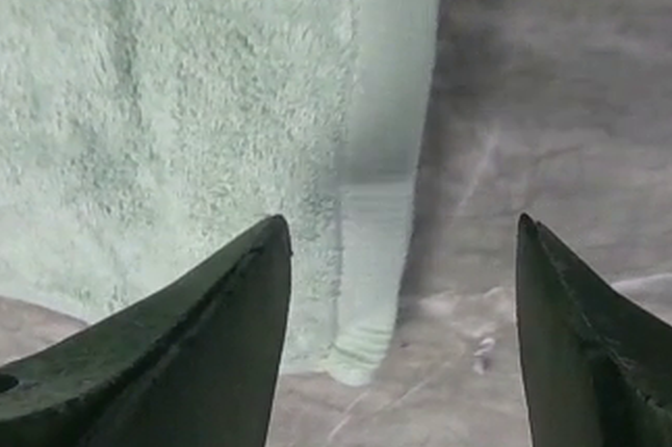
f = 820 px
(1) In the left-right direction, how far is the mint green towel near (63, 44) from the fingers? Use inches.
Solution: Close to 2.6 in to the left.
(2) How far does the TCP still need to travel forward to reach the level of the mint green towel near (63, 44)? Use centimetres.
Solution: 3.3 cm along the approach axis.
